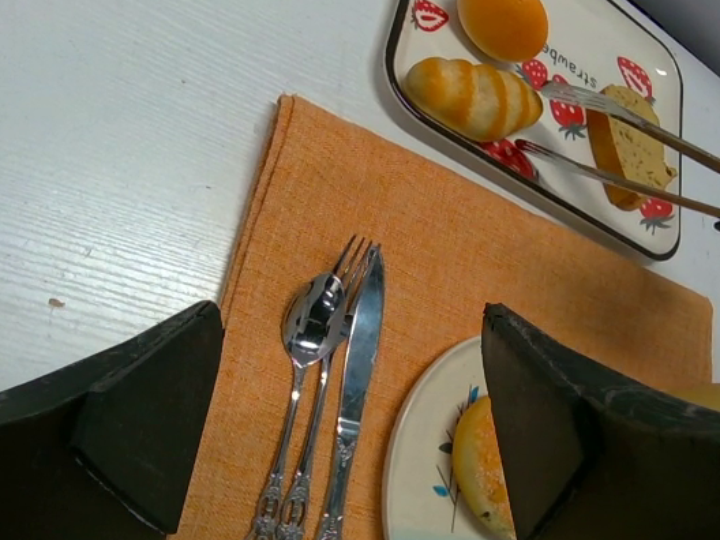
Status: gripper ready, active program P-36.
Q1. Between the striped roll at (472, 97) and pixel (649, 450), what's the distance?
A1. 36 cm

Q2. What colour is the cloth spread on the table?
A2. Orange

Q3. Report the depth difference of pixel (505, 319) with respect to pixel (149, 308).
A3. -15 cm

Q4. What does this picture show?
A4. A fork, spoon and knife lie on an orange cloth on a white table, near a plate and a strawberry-patterned tray holding bread items, with two dark gripper fingers in the foreground.

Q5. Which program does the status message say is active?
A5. The active program is P-36.

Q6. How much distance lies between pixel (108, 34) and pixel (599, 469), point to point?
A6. 33 cm

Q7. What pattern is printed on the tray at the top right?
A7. Red strawberries

